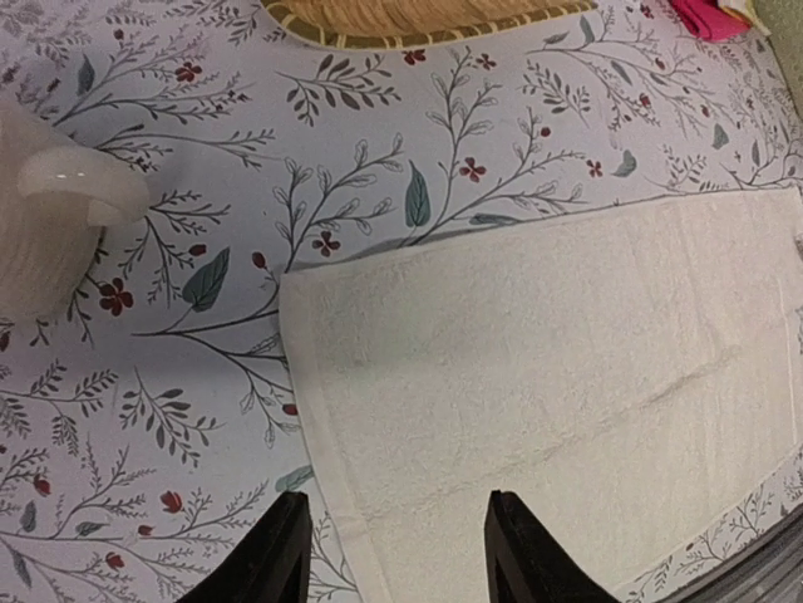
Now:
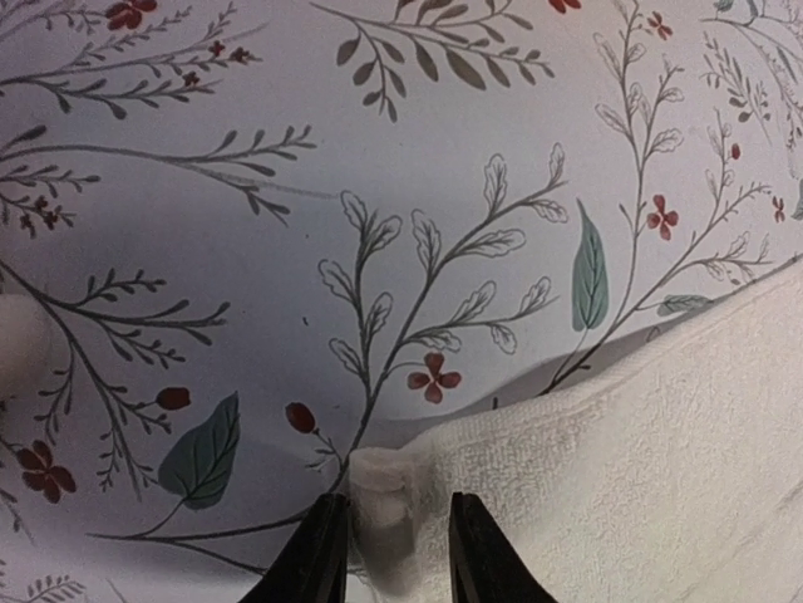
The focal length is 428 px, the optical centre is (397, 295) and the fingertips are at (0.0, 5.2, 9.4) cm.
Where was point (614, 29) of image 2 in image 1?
[447, 69]
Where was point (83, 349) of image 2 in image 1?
[154, 227]
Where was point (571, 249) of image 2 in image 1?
[404, 184]
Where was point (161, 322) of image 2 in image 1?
[197, 213]
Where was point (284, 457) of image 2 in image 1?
[248, 281]
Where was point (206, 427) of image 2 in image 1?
[212, 264]
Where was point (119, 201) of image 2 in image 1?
[182, 160]
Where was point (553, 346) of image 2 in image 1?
[394, 233]
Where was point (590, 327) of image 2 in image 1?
[418, 225]
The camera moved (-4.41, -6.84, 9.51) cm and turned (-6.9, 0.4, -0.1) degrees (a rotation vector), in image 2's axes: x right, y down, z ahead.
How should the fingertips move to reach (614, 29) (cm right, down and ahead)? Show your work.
Same point in image 1: (447, 69)
Lens distortion: too large to triangulate
Estimated depth: about 11.0 cm
Right of the camera: about 7.1 cm
Down from the camera: about -8.8 cm
Offset = (right, down, depth) - fingertips = (7.1, -8.8, 11.0) - (0.0, 5.2, 9.4) = (7.1, -14.0, 1.6) cm
Between the fingers? no
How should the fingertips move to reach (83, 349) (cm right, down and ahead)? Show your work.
Same point in image 1: (154, 227)
Lens distortion: too large to triangulate
Estimated depth: about 8.4 cm
Right of the camera: about -7.6 cm
Down from the camera: about 1.3 cm
Offset = (right, down, depth) - fingertips = (-7.6, 1.3, 8.4) - (0.0, 5.2, 9.4) = (-7.6, -3.9, -1.0) cm
Between the fingers? no
